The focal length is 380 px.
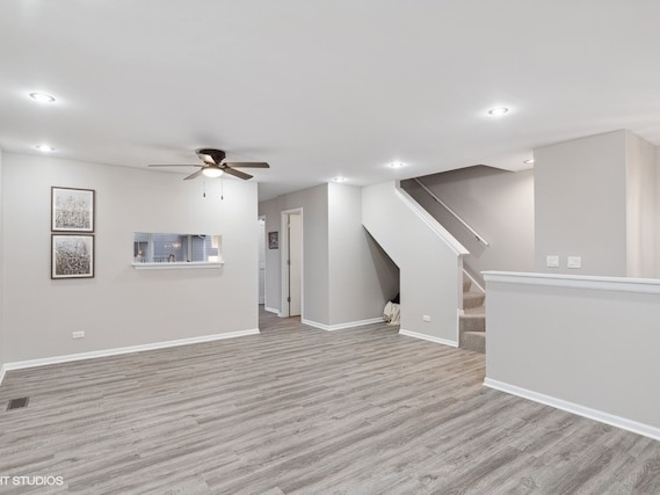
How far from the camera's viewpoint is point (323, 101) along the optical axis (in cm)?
299

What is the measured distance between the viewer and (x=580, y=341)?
3150mm

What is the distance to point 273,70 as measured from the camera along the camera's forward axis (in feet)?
8.09

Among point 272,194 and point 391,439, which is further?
point 272,194

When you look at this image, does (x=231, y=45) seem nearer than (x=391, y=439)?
Yes

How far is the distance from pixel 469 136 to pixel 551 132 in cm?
78

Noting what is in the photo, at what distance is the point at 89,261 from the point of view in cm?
496

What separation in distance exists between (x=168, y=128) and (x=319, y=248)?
140 inches

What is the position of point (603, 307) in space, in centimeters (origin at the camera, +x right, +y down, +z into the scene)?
(221, 49, 302)

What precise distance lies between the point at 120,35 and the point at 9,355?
4.30 meters

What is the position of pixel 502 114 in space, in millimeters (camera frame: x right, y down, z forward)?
(1498, -1155, 3258)

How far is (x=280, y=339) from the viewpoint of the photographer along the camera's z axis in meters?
5.92

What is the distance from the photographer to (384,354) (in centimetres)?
499

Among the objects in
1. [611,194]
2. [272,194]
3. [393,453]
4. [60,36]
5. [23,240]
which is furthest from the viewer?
[272,194]

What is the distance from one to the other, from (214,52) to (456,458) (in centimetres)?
298

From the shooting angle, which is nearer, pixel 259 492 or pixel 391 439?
pixel 259 492

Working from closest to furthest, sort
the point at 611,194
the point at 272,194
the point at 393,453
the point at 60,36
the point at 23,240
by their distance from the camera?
1. the point at 60,36
2. the point at 393,453
3. the point at 611,194
4. the point at 23,240
5. the point at 272,194

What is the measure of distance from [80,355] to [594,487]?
17.8ft

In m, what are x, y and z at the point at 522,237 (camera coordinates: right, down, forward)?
(2.99, -0.16, 5.84)

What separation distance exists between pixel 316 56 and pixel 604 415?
3.45 metres

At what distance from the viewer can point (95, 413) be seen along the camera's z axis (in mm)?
3267

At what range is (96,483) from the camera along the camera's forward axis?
2262 mm

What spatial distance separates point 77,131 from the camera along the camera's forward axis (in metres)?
3.70
